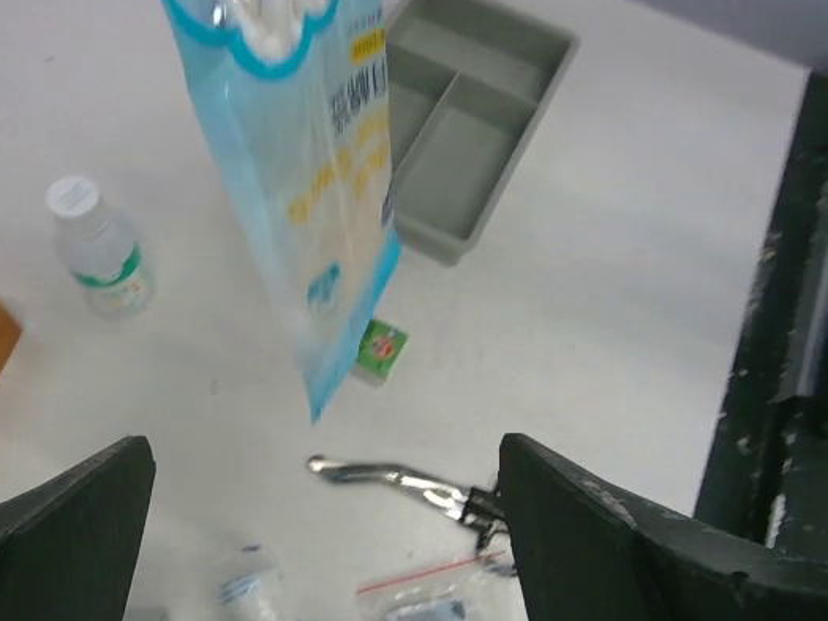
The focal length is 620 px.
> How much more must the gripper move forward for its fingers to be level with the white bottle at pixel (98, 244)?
19.5cm
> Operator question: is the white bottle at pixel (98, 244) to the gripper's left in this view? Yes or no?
Yes
